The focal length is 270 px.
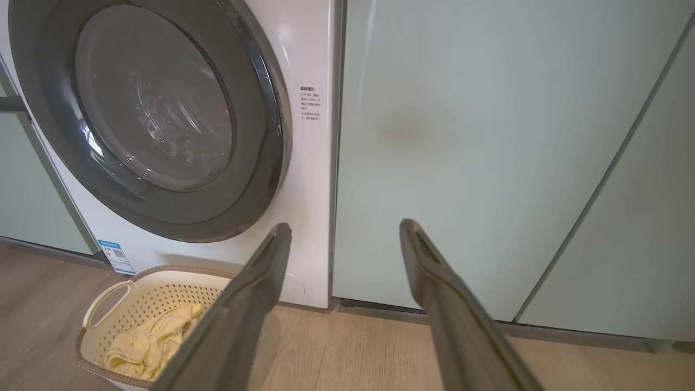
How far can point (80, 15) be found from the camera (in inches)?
13.18

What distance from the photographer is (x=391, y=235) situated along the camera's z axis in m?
0.526

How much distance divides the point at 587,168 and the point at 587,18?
9.95 inches

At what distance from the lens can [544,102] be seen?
1.331 feet

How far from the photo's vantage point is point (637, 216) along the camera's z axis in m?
0.531

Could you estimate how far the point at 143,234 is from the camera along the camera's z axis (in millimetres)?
547

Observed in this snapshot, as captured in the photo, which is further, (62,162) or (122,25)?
(62,162)

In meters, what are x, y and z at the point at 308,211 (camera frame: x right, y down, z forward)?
(-0.069, 0.030, 0.489)

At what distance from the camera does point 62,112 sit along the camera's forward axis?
422mm

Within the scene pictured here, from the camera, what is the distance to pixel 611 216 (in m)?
0.528

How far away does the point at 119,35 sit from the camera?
1.145ft

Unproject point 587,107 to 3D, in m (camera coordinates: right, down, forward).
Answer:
(0.386, -0.140, 0.412)

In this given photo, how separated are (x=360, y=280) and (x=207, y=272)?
0.327 m

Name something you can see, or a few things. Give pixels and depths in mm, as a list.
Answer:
- door (152, 114): 420 mm

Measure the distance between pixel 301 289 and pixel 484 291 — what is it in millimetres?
428

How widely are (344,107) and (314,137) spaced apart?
0.066 metres

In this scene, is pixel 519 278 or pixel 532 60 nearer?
pixel 532 60

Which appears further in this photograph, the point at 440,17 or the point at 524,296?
the point at 524,296
